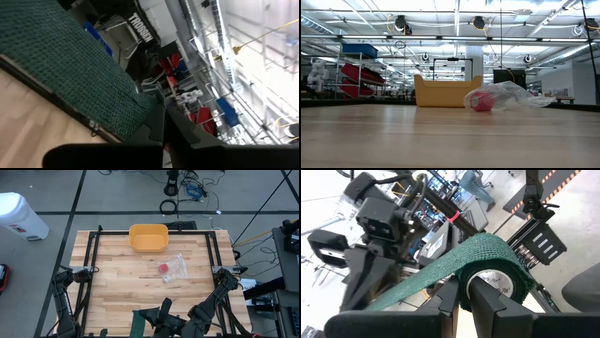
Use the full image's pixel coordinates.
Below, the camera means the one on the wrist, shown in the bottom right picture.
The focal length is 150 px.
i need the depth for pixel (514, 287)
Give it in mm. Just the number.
105
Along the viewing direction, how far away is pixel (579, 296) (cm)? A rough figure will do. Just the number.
54
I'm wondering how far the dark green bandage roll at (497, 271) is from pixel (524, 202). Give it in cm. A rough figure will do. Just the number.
61
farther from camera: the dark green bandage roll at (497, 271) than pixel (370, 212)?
No
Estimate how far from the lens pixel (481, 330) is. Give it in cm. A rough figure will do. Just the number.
8
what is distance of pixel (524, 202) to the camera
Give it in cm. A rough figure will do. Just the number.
60
